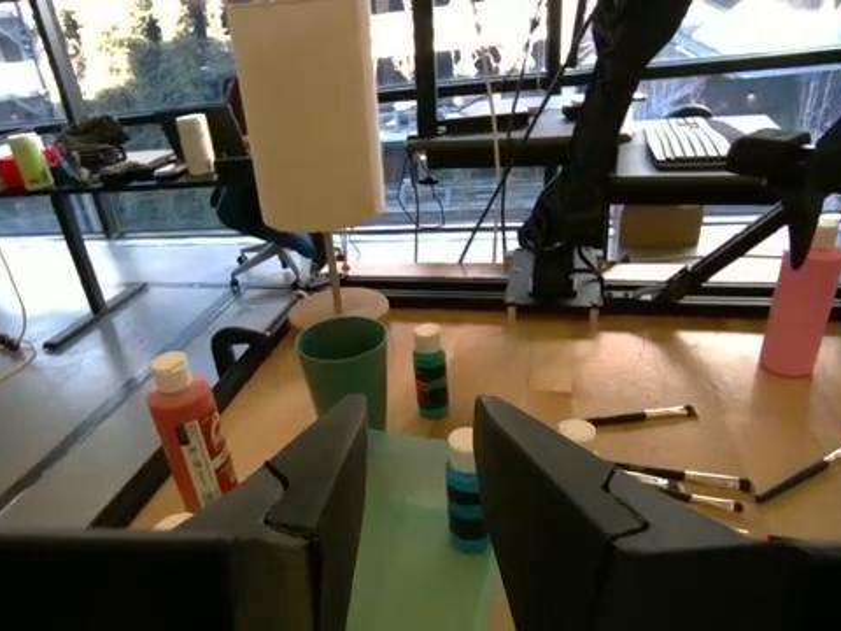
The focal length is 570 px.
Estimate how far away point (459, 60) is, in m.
2.991
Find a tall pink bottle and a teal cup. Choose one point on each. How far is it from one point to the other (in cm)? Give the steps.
Tall pink bottle: pixel (803, 295), depth ≈ 55.9 cm
Teal cup: pixel (332, 340), depth ≈ 55.9 cm
Offset across the image ≈ 47.1 cm
Depth offset = 55.9 - 55.9 = 0.0 cm
Straight-line distance = √(offset across the image² + depth offset²) = √(47.1² + 0.0²) = 47.1 cm
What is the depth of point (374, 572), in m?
0.439
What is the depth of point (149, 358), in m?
2.598
